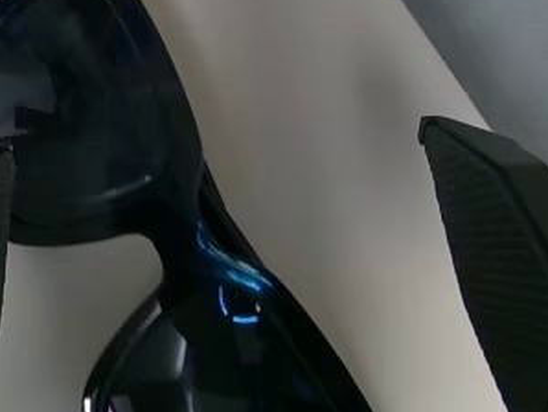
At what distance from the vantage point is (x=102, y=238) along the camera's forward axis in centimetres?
14.6

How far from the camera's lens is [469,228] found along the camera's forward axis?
0.389 ft

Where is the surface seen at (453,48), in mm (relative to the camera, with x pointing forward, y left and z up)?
(178, -43, 38)

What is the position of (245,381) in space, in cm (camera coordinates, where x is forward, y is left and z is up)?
(13.7, 0.6, -3.2)

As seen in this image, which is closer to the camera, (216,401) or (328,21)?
(216,401)

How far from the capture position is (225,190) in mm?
161

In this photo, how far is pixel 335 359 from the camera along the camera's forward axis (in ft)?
0.47

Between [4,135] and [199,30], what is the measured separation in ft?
0.17

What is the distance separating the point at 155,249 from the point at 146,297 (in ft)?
0.03

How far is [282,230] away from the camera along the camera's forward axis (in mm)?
161

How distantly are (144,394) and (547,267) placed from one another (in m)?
0.08

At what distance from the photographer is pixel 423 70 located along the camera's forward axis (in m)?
0.18

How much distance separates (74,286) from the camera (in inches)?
5.90

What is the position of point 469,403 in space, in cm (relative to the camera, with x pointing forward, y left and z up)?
(16.0, -3.9, -4.0)

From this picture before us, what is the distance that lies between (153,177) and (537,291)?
0.242 ft

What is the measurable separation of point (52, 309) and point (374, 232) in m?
0.07

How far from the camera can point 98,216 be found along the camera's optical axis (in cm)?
14.3

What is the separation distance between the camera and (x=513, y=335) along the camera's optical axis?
0.10 meters

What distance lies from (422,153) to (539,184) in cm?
6.7

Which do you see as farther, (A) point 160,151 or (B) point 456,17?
(B) point 456,17
